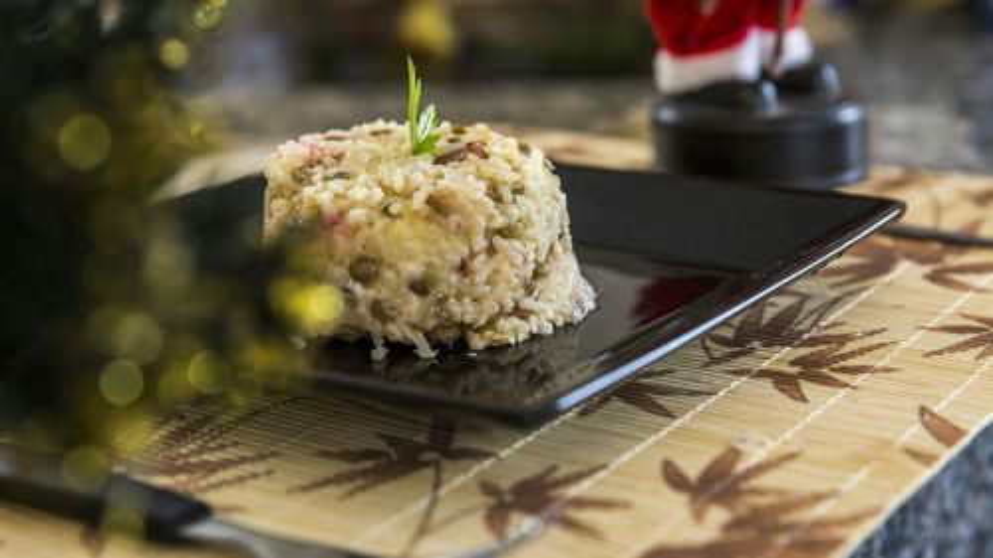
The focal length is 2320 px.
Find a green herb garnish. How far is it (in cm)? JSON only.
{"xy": [420, 120], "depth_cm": 83.5}
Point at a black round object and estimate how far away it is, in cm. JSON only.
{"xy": [767, 132], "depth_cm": 102.7}
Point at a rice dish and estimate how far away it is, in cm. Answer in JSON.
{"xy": [431, 233], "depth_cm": 77.6}
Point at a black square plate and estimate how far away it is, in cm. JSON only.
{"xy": [632, 273], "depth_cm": 88.0}
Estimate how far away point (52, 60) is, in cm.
59.6
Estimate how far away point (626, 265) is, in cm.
89.1
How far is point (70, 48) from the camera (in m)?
0.60
